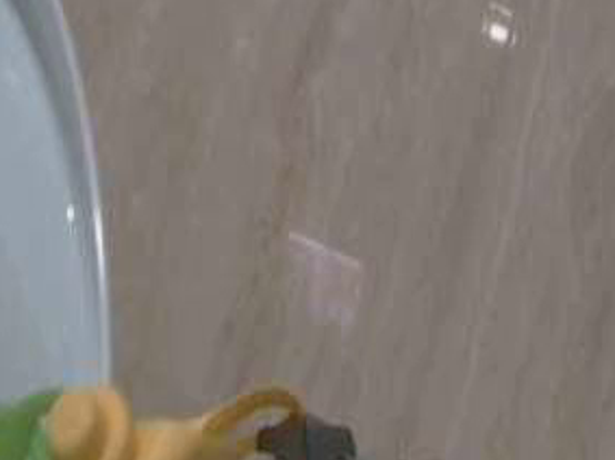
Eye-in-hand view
Please report the distance between the lens and the surface at column 555, row 298. Use centimeters. -> 59.7 cm
Is the camera more than 30 cm away from the surface at column 553, row 241? -> Yes
What's the camera depth reading for the surface at column 272, row 339 (centimeters)? -> 57.4 cm
